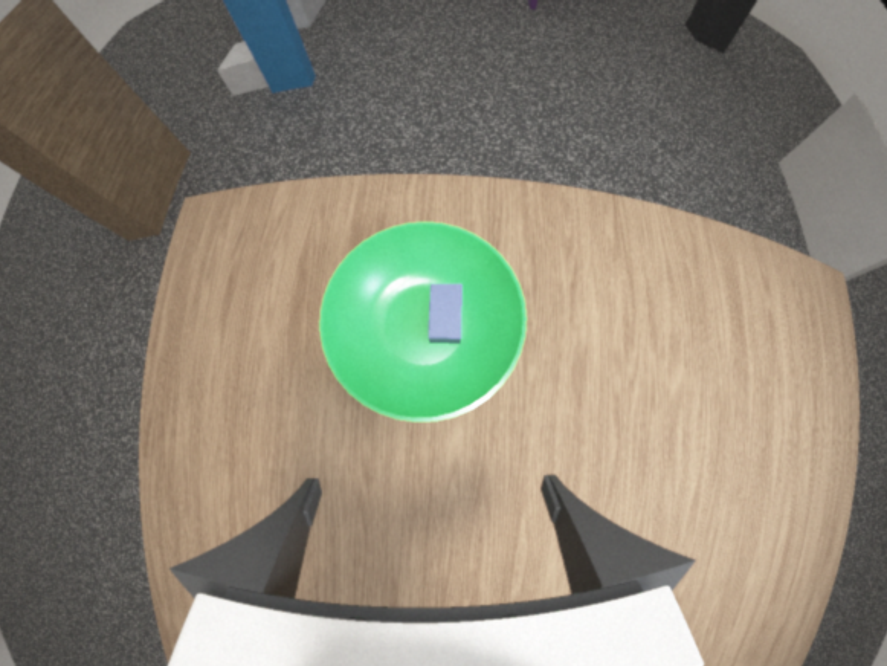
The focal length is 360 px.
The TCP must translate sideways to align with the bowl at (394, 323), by 3 cm to the left.
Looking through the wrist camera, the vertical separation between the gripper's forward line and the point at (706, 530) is 21 cm down.
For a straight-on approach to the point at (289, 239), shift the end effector 15 cm to the left and 6 cm up.
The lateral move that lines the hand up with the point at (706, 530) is 31 cm to the right.
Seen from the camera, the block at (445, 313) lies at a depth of 31 cm.
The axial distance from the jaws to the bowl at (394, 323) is 23 cm.
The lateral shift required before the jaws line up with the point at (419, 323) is 1 cm to the left.
